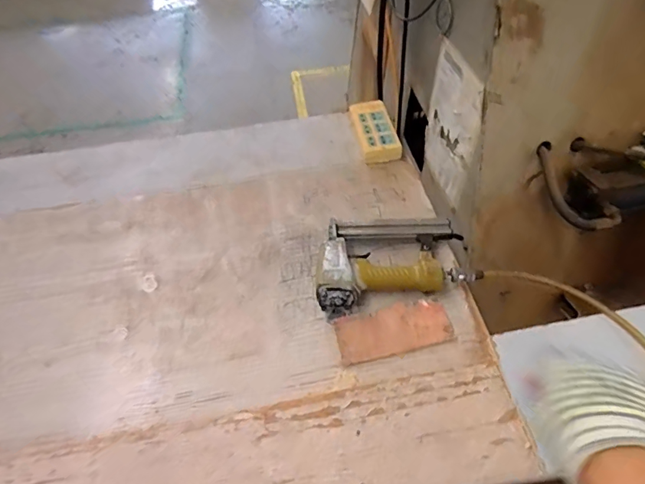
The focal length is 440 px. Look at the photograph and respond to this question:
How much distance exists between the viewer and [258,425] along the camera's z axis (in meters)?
0.59

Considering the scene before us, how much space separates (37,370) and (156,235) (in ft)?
0.90

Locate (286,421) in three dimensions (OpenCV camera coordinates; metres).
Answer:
(-0.048, 0.239, 0.594)

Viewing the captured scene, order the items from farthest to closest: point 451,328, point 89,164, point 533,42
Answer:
point 89,164
point 533,42
point 451,328

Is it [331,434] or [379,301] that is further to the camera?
[379,301]

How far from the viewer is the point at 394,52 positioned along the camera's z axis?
117.4 centimetres

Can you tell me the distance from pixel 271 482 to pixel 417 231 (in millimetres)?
440

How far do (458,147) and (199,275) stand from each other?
1.891 feet

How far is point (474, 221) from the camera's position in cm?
92.7

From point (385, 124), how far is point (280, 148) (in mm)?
230

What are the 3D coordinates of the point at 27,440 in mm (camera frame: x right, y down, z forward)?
(-390, 262, 598)

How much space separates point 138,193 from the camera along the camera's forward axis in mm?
866

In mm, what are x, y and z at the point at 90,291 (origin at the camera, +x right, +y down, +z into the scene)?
(-386, 82, 747)

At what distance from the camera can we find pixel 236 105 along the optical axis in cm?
203.7

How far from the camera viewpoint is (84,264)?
78.4 cm

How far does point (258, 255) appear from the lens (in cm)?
78.2

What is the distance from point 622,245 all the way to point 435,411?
30.58 inches

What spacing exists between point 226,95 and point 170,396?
1812 mm

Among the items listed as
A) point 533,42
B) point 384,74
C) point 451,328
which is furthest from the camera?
point 384,74

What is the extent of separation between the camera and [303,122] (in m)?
1.02

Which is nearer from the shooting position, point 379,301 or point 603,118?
point 379,301

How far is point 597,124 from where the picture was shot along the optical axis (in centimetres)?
83.6

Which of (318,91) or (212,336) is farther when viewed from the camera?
(318,91)
